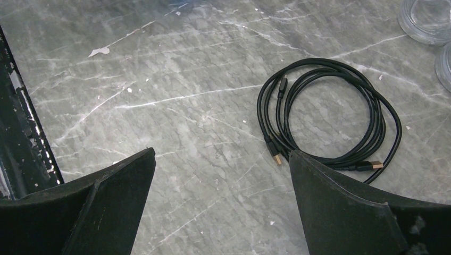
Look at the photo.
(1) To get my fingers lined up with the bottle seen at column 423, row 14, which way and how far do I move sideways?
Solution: right: 0.292 m
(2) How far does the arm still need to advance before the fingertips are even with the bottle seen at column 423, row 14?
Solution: 0.264 m
